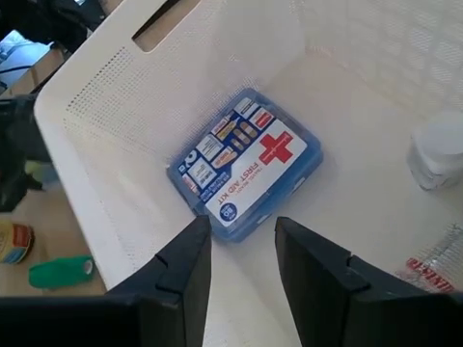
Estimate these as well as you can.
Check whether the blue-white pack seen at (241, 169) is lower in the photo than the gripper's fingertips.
No.
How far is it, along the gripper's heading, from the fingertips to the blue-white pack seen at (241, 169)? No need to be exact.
24 centimeters.
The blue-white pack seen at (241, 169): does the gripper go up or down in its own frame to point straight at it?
Down.
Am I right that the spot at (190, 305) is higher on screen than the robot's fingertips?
No.
